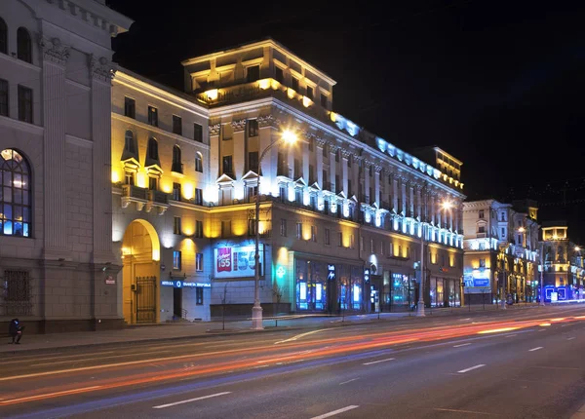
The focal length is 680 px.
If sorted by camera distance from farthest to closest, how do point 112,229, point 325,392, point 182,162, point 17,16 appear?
point 182,162
point 112,229
point 17,16
point 325,392

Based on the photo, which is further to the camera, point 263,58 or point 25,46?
point 263,58

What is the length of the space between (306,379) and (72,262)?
26.6 m

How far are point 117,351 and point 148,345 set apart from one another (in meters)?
4.05

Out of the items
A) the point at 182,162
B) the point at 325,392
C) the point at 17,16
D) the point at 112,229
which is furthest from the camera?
the point at 182,162

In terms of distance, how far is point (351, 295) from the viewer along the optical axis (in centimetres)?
6862

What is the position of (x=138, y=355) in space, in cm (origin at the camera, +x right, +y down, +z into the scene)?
(-498, 473, 2194)

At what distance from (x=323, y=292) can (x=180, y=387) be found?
50.2 meters

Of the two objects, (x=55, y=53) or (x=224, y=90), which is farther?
(x=224, y=90)

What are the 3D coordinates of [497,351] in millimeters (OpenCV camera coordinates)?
(6600, 4562, 21734)

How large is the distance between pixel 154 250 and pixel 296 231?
45.0 ft

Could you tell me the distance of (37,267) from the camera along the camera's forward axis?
36250 mm

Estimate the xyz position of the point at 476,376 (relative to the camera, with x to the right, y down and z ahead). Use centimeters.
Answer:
(414, 377, 1524)

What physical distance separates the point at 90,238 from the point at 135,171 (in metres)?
10.7

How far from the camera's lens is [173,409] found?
1093 centimetres

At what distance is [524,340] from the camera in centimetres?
2662

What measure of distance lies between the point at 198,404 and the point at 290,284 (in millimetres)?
46568

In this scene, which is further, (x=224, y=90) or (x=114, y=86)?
(x=224, y=90)

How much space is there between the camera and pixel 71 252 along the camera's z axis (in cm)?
3844

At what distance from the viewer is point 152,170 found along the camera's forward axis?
2021 inches

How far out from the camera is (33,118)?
121 ft

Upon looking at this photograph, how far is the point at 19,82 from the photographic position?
3628 cm

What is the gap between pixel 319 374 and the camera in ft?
51.0
